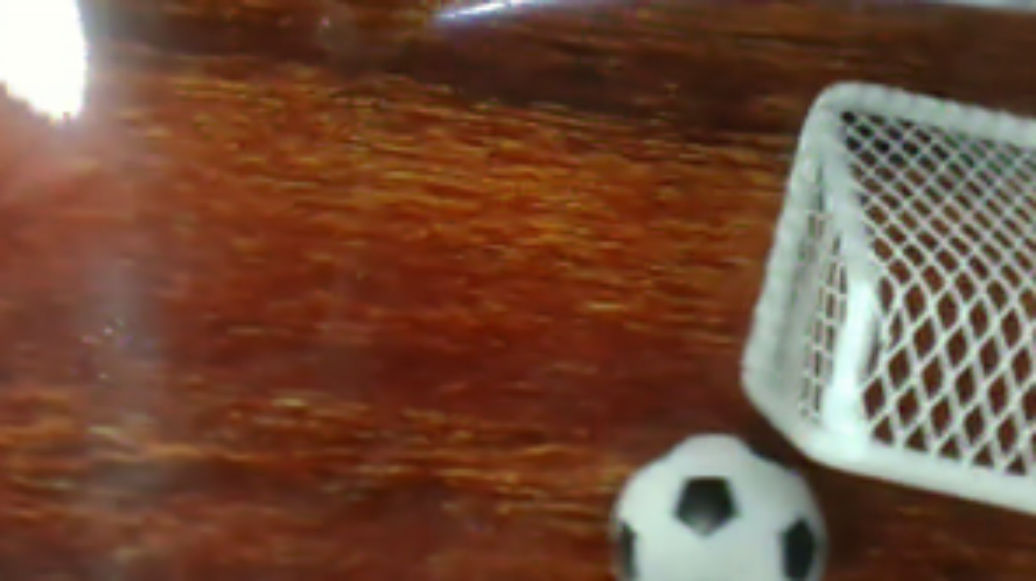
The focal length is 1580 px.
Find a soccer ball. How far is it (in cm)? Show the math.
Position in the image: (719, 523)
Edges: (619, 495), (821, 576)
Apparent size = √((821 − 619)² + (576 − 495)²) = 218 px
Real size ≈ 3.6 cm
Distance from the camera = focal length × real size / apparent size = 1580 × 3.6 / 218 = 26.1 cm
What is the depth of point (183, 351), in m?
0.282
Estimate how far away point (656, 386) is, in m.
0.288
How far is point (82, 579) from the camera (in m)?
0.281
